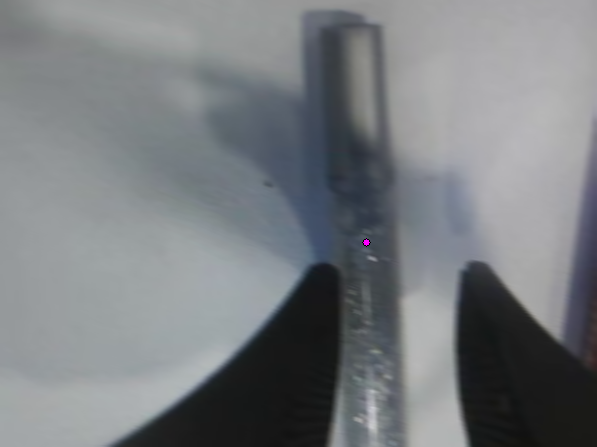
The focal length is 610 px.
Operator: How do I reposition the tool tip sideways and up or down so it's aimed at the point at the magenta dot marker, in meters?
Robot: 0.01 m left; 0.01 m up
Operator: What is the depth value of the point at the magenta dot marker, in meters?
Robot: 0.13 m
